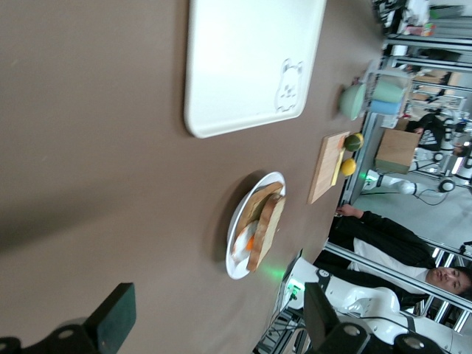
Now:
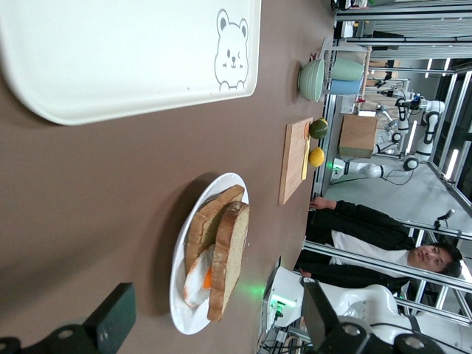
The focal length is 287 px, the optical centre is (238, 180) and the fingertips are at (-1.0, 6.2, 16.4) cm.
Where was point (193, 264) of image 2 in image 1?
[242, 230]
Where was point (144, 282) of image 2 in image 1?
[211, 238]
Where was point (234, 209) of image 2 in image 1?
[274, 198]
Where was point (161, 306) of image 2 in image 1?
[219, 256]
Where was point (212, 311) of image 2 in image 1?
[250, 264]
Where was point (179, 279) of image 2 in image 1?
[232, 239]
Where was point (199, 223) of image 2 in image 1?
[251, 203]
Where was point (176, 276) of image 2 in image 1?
[232, 236]
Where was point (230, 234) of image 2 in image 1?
[270, 214]
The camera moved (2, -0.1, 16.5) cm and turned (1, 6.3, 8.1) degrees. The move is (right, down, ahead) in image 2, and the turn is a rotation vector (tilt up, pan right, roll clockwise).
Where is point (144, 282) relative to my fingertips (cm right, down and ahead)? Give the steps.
Match in image 1: (211, 238)
Lens distortion: small
Without the rotation = (211, 238) rotated by (-1, -6.3, -8.1) degrees = (188, 250)
Disparity in x = 188 - 144 = 44 px
Pixels from centre = 188 - 238 = -50 px
Depth = (focal length * move right - pixels from centre * move ahead) / disparity = (287 * 2 - (-50) * 16.5) / 44 = (574 - (-825)) / 44 = 1399 / 44 = 31.8 cm
Right of the camera: about -10.5 cm
Down from the camera: about 11.5 cm
Offset = (right, down, depth) - fingertips = (-10.5, 11.5, 31.8) - (-1.0, 6.2, 16.4) = (-9.5, 5.3, 15.4) cm
Between the fingers? no
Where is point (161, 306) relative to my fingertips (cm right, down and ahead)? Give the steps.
Match in image 1: (219, 256)
Lens distortion: small
Without the rotation = (219, 256) rotated by (-1, -6.3, -8.1) degrees = (198, 266)
Disparity in y = 266 - 306 = -40 px
Pixels from centre = 266 - 180 = 86 px
Depth = (focal length * move down - pixels from centre * move ahead) / disparity = (287 * (-0.1) - 86 * 16.5) / (-40) = (-28.7 - 1419) / (-40) = -1447.7 / (-40) = 36.2 cm
Right of the camera: about -9.8 cm
Down from the camera: about 16.1 cm
Offset = (right, down, depth) - fingertips = (-9.8, 16.1, 36.2) - (-1.0, 6.2, 16.4) = (-8.8, 9.9, 19.8) cm
Between the fingers? no
